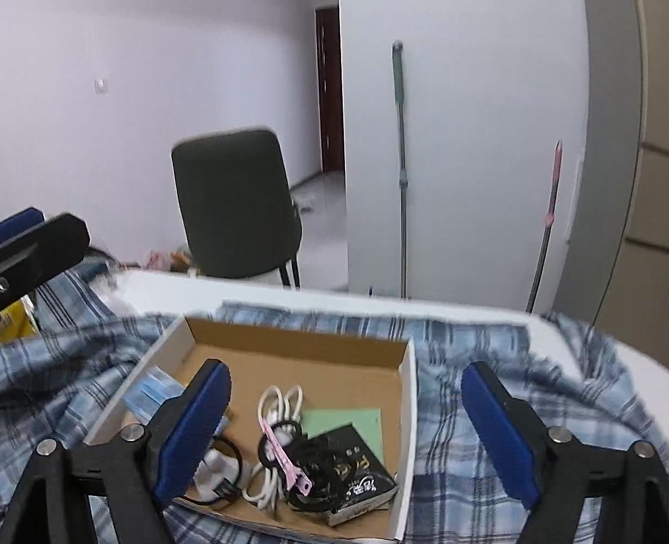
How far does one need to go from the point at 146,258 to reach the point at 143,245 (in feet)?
0.298

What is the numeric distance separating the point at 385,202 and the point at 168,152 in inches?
58.47

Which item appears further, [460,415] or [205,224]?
[205,224]

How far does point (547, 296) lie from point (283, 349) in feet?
4.455

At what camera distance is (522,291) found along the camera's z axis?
1.297m

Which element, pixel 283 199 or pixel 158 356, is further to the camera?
pixel 283 199

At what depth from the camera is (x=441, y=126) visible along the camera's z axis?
1.122m

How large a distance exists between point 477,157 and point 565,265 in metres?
0.570

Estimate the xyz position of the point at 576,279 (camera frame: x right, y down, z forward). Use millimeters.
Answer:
(868, 27, 982)

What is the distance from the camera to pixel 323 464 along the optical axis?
0.185 m

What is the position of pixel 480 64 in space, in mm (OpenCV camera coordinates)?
(518, -742, 952)

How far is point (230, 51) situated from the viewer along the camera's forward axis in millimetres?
2166

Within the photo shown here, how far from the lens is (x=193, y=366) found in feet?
1.059

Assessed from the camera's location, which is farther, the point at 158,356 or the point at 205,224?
the point at 205,224

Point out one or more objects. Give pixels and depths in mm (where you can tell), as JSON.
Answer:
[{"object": "white cable", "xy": [279, 400]}, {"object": "black pouch", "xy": [356, 477], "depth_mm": 188}, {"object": "small white plush toy", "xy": [213, 471], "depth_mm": 190}, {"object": "shallow cardboard box", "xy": [301, 345], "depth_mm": 321}, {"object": "white round table", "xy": [454, 307]}, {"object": "pink hair clip", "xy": [284, 461], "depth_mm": 185}]

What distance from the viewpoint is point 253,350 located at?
1.105 feet

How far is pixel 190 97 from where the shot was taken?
6.386 feet

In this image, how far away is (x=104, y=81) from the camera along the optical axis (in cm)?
127.8
